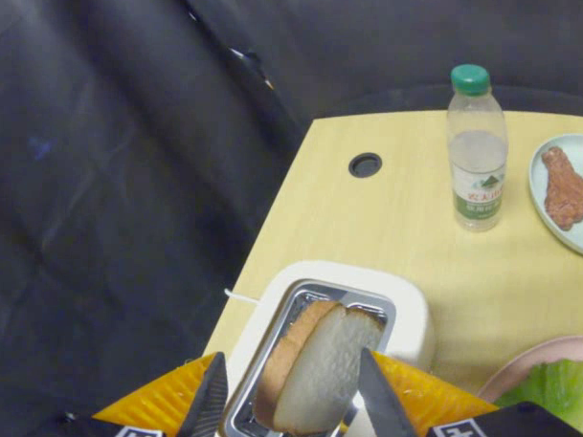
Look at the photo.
Input: Identify the one closer to the camera: the table at (497, 289) or pixel (486, 362).
Output: pixel (486, 362)
Input: Identify the one closer to the camera: pixel (112, 38) or the white toaster at (335, 283).
Output: the white toaster at (335, 283)
Input: Distance of pixel (368, 124) from the lens (m)?
Output: roughly 0.550 meters
Input: So how far is the white toaster at (335, 283) from the table at (497, 289) (m)?
Output: roughly 0.214 meters
Input: Is pixel (115, 388) located more distant from the camera compared to pixel (298, 359)? (Y/N)
Output: Y
